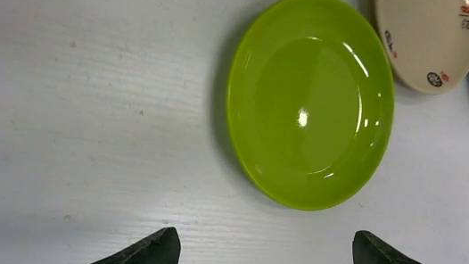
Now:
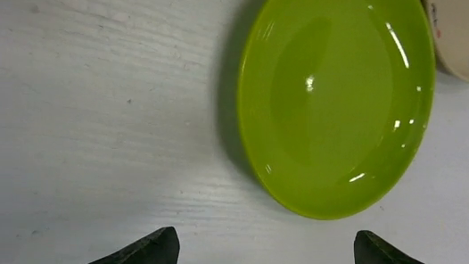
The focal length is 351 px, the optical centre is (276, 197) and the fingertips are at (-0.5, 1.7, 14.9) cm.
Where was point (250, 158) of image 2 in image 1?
[239, 158]
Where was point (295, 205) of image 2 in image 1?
[284, 198]
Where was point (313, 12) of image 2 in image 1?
[284, 42]
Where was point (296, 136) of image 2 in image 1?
[279, 138]
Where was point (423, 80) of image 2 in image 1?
[382, 87]
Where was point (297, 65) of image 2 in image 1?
[275, 81]
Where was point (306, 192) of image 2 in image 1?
[291, 185]
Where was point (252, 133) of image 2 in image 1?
[241, 135]
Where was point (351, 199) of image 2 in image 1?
[333, 191]
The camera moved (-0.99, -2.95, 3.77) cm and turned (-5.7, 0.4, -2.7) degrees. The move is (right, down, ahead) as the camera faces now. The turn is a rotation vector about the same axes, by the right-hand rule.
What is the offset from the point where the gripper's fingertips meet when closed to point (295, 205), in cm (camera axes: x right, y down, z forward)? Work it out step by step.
In image 1: (284, 198)
Lens distortion: small
Without the rotation = (284, 198) rotated by (5.7, -0.4, 2.7) degrees = (282, 163)
Disparity in y = 163 − 205 = -42 px
Pixels from centre = 163 − 197 = -34 px
Depth = (focal length × move down − pixels from centre × move ahead) ÷ disparity = (351 × (-2.95) − (-34) × 3.77) ÷ (-42) = (-1035.45 − (-128.18)) ÷ (-42) = -907.27 ÷ (-42) = 21.6 cm
Right of the camera = (x − centre x) × depth ÷ focal length = (295 − 276) × 21.6 ÷ 351 = 1.2 cm
Down from the camera = (y − centre y) × depth ÷ focal length = (205 − 197) × 21.6 ÷ 351 = 0.5 cm
From the fingertips = (right, down, depth) − fingertips = (1.2, 0.5, 21.6) − (-0.5, 1.7, 14.9) = (1.7, -1.2, 6.7) cm
Between the fingers? no
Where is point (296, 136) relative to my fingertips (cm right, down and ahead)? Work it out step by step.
In image 1: (279, 138)
Lens distortion: small
Without the rotation = (279, 138) rotated by (5.7, -0.4, 2.7) degrees = (280, 102)
Disparity in y = 102 − 136 = -34 px
Pixels from centre = 102 − 197 = -95 px
Depth = (focal length × move down − pixels from centre × move ahead) ÷ disparity = (351 × (-2.95) − (-95) × 3.77) ÷ (-34) = (-1035.45 − (-358.15)) ÷ (-34) = -677.3 ÷ (-34) = 19.9 cm
Right of the camera = (x − centre x) × depth ÷ focal length = (296 − 276) × 19.9 ÷ 351 = 1.1 cm
Down from the camera = (y − centre y) × depth ÷ focal length = (136 − 197) × 19.9 ÷ 351 = -3.5 cm
From the fingertips = (right, down, depth) − fingertips = (1.1, -3.5, 19.9) − (-0.5, 1.7, 14.9) = (1.6, -5.2, 5.0) cm
Between the fingers? no
